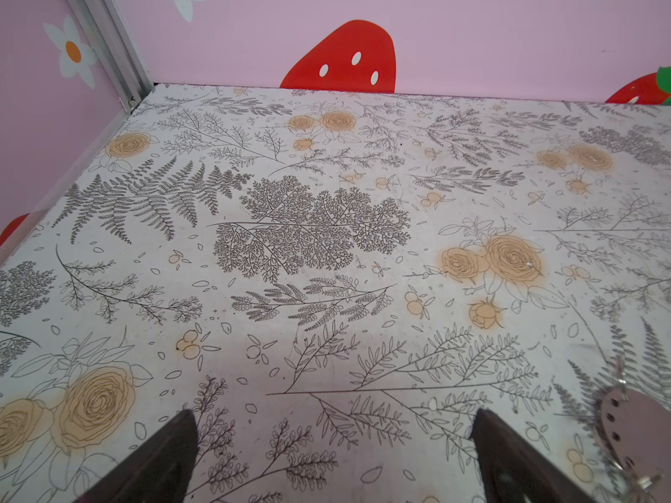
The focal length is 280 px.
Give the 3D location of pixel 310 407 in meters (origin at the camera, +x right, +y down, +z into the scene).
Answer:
(-0.013, 0.080, 0.150)

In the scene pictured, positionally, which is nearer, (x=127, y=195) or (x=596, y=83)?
(x=127, y=195)

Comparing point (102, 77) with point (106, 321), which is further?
point (102, 77)

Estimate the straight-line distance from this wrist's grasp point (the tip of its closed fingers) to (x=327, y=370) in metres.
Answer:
0.071

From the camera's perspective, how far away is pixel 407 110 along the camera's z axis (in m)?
0.336

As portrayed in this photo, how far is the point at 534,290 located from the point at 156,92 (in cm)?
44.4

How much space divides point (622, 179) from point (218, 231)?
36.9 cm

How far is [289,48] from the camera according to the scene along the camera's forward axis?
0.368m

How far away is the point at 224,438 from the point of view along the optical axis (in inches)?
5.58

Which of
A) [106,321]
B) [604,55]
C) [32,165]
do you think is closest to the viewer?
[106,321]

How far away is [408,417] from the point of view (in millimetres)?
148

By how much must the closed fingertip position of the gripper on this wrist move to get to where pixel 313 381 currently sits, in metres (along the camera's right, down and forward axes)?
(-0.012, 0.015, 0.066)

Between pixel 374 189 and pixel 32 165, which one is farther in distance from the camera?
pixel 32 165

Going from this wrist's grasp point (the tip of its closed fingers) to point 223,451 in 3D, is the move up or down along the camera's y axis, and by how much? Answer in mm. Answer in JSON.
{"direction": "down", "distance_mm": 39}

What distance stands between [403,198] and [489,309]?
11.0 cm

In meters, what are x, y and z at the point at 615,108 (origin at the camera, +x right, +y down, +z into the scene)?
(0.335, -0.159, 0.343)

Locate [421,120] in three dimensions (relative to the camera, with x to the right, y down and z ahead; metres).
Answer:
(0.097, -0.137, 0.323)

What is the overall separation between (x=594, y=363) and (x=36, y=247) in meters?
0.390

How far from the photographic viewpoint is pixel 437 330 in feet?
0.578

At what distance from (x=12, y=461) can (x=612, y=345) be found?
33.8 cm

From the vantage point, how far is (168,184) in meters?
0.256

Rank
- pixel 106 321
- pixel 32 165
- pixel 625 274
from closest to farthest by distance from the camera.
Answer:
pixel 106 321 → pixel 625 274 → pixel 32 165

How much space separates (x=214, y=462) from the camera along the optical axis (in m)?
0.136

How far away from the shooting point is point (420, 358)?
0.166m

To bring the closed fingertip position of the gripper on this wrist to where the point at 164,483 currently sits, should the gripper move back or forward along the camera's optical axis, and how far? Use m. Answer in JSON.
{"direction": "back", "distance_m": 0.018}

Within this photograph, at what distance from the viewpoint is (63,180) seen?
0.298 m
